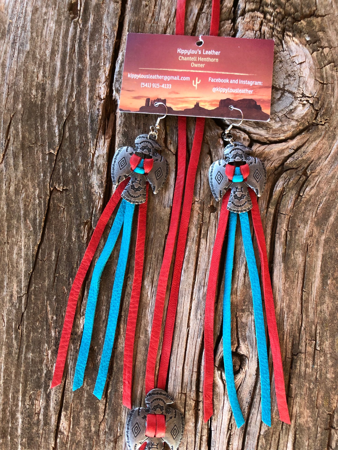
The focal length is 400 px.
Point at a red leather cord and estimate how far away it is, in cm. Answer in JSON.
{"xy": [168, 258], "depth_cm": 23.5}
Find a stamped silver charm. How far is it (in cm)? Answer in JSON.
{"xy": [237, 187], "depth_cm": 23.5}
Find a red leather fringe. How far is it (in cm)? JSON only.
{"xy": [133, 305], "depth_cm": 23.4}
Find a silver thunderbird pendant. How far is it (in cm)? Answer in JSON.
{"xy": [140, 168], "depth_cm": 23.6}
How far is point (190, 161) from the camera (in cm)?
24.4
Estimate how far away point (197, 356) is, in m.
0.235
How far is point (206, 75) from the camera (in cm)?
24.0
